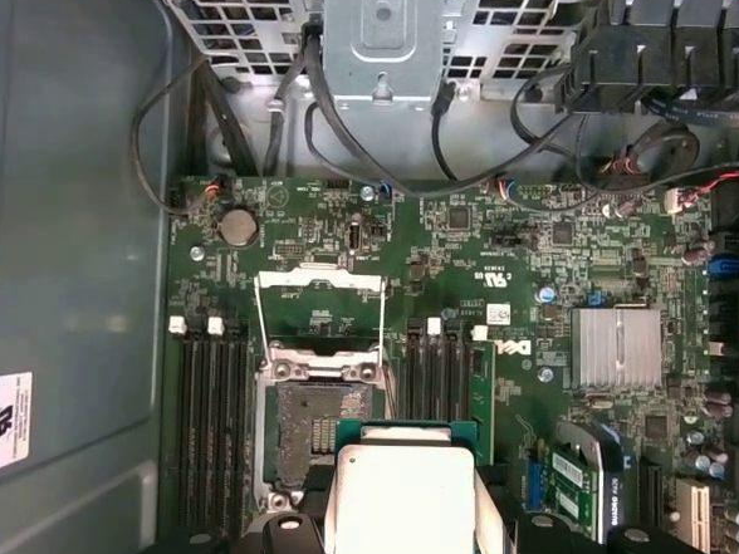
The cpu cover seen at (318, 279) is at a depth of 278 millimetres.
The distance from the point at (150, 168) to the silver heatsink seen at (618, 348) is 266 millimetres.
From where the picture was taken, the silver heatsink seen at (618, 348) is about 262 millimetres away.
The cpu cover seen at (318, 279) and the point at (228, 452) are 107 millimetres apart.
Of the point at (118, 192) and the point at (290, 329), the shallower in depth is the point at (118, 192).
